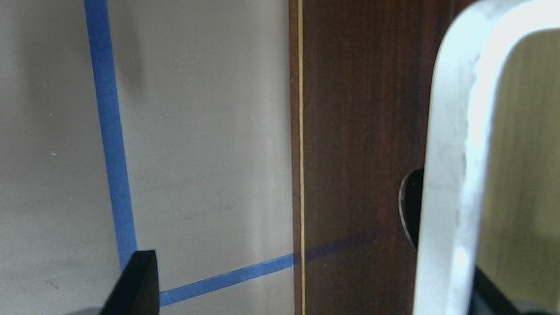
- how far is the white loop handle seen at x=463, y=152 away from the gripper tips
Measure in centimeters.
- Something like 7.4cm.
